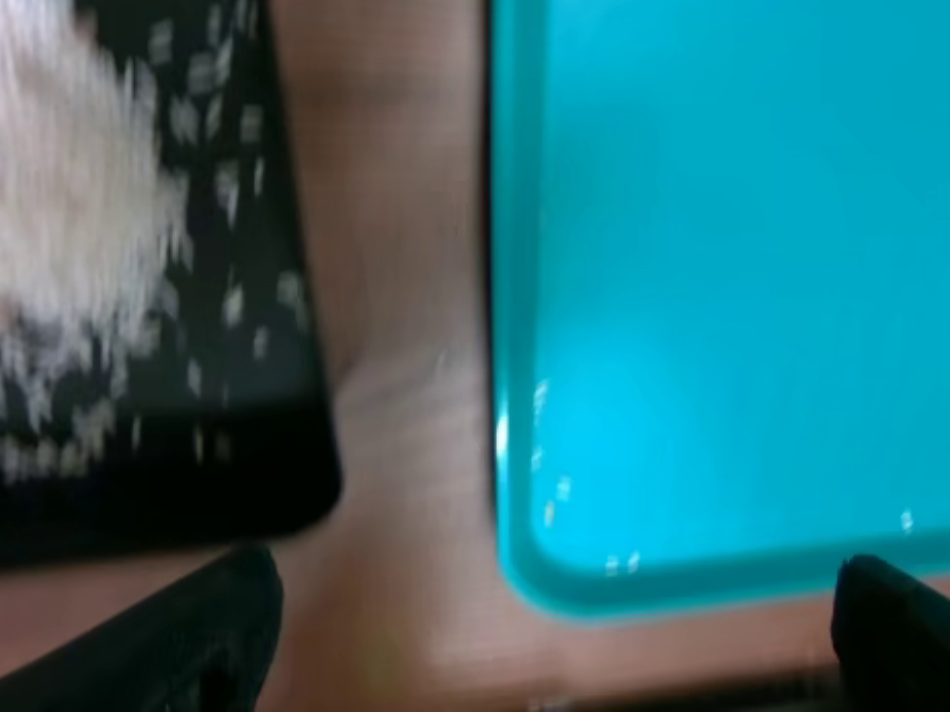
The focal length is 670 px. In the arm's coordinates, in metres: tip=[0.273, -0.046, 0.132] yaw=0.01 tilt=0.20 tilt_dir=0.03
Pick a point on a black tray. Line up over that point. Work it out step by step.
Black tray: at (159, 497)
Spot straight below the gripper: (475, 262)
Gap right in the picture ~ -0.112 m
Gap up in the picture ~ -0.073 m
Picture right, in the arm's axes = (cos(yaw), sin(yaw)) = (cos(0.01), sin(0.01)) = (1.000, 0.010)
Picture up, in the arm's axes = (-sin(yaw), cos(yaw)) = (-0.010, 1.000)
Move = gap right * picture right + gap up * picture up = -0.112 * (1.000, 0.010) + (-0.073) * (-0.010, 1.000) = (-0.111, -0.074) m
Goal = tip + move = (0.273, -0.046) + (-0.111, -0.074) = (0.162, -0.120) m
Distance to move = sqrt((-0.111)**2 + (-0.074)**2) = 0.133 m
Already lined up (within 0.02 m)? 0.133 >= 0.02, so no
